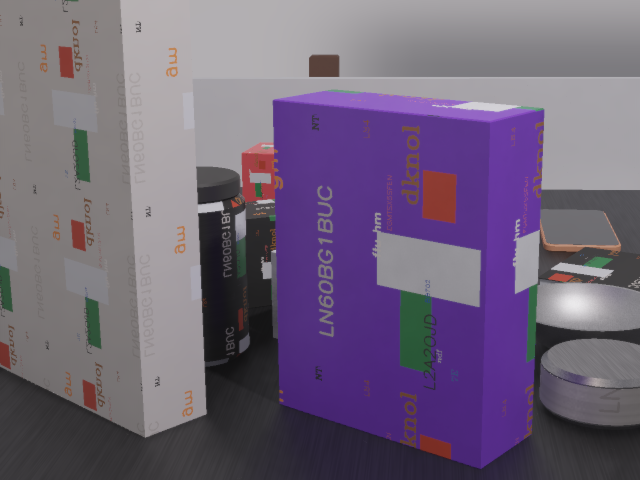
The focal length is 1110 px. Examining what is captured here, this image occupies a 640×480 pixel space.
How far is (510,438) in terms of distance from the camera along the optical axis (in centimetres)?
69.3

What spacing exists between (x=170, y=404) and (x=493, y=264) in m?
0.236

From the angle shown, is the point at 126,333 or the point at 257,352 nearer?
the point at 126,333

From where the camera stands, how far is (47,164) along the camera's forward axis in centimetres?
73.8

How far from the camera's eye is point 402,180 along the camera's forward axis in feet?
2.170

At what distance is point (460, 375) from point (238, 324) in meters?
0.231

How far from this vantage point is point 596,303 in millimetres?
915

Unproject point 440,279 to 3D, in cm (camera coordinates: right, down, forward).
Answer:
(7.2, 2.3, 65.9)

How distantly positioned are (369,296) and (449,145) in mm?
117

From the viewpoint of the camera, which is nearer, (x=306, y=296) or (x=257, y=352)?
(x=306, y=296)

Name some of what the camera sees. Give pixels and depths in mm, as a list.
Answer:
- bowl (586,313): 912 mm
- phone (576,230): 1191 mm

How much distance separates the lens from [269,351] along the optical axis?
87.0cm

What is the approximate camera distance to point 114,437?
0.720 metres

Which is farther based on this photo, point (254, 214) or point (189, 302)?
point (254, 214)

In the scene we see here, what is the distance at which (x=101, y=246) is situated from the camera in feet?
2.332

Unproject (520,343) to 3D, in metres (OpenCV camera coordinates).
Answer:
(0.124, 0.064, 0.684)

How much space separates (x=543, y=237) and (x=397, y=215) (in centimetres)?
53.3

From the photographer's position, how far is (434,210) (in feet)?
2.136
